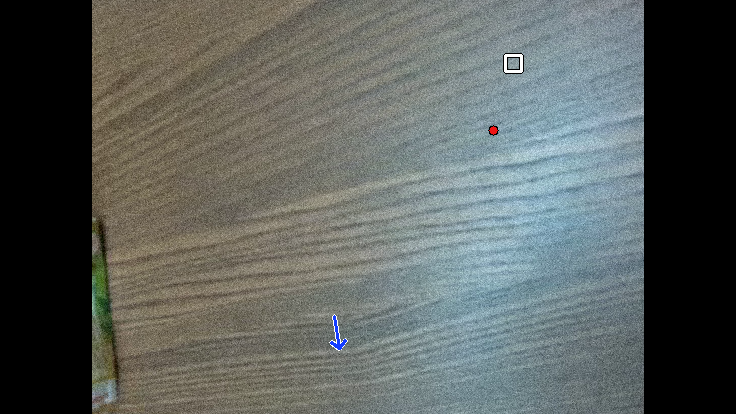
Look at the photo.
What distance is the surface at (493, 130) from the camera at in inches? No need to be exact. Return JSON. {"value_in": 15}
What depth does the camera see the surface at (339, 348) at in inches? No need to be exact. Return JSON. {"value_in": 15}
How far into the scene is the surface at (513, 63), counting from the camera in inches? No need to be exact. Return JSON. {"value_in": 14}
